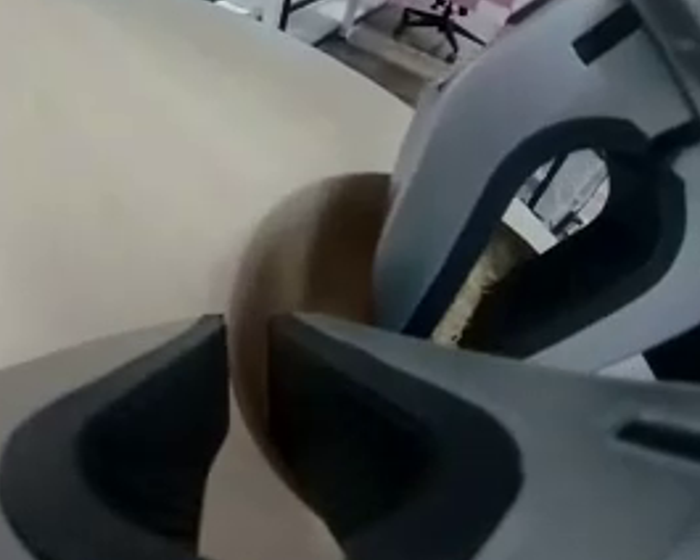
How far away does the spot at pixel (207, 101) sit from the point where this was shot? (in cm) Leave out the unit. 21
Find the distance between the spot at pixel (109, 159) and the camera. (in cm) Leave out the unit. 16
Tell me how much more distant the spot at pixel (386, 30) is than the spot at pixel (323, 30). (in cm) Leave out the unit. 49
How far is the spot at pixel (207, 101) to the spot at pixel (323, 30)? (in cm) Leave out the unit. 203
